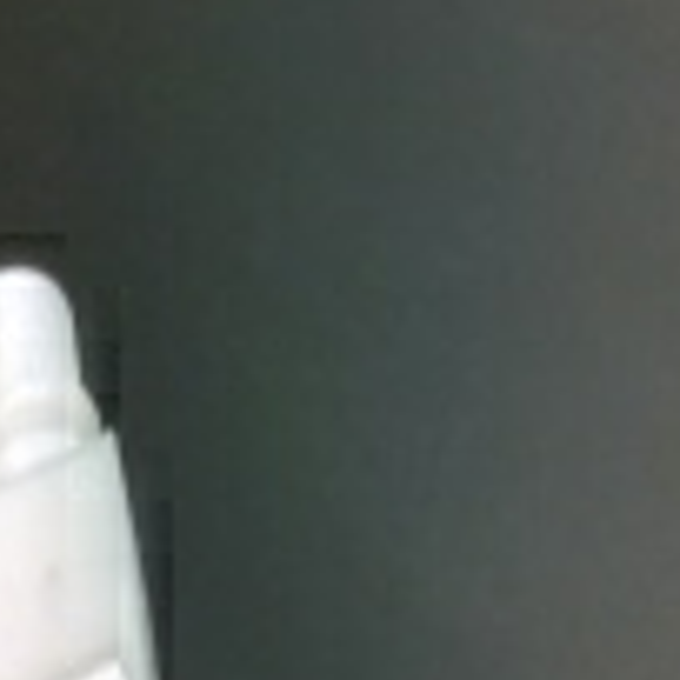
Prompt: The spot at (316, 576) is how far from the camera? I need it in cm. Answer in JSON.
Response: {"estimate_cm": 16.8}

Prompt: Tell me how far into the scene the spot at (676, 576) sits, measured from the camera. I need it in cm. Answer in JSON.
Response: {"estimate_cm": 16.7}

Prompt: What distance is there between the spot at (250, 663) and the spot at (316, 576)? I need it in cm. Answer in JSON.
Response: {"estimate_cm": 1.3}

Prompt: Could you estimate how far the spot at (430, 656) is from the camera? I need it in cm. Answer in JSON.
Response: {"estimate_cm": 16.3}

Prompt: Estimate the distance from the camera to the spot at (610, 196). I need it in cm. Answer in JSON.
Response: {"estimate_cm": 19.2}

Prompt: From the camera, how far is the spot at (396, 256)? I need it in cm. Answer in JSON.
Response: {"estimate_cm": 18.8}

